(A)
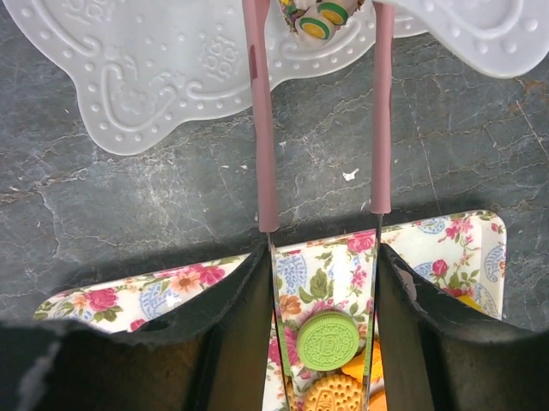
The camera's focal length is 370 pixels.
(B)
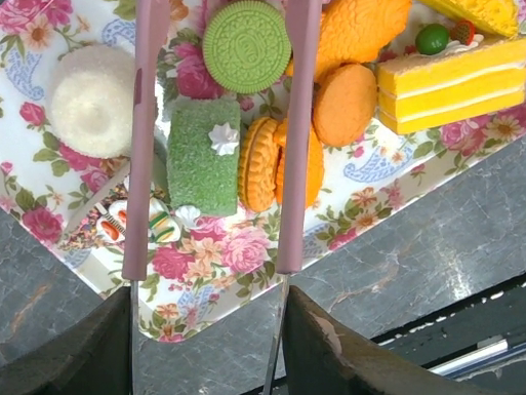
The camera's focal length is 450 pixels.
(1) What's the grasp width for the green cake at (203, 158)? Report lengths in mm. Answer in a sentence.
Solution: Side to side, the width of the green cake at (203, 158) is about 34 millimeters.
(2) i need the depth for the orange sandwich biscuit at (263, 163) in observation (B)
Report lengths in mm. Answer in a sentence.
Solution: The range from the camera to the orange sandwich biscuit at (263, 163) in observation (B) is 217 millimeters.
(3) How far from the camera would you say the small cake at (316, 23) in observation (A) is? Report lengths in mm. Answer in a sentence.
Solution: Measured from the camera, the small cake at (316, 23) in observation (A) is 161 millimeters away.
